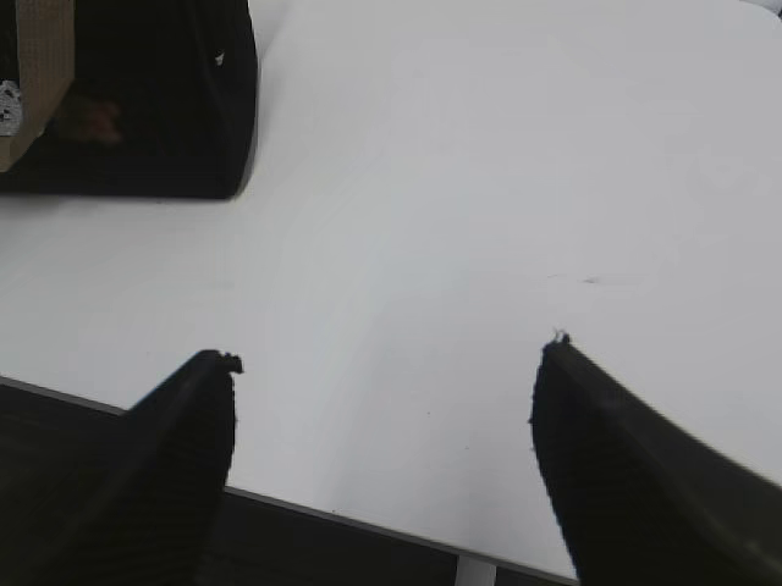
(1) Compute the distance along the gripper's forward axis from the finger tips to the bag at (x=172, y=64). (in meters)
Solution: about 0.247 meters
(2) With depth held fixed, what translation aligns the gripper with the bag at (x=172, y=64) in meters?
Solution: left 0.111 meters, then up 0.040 meters
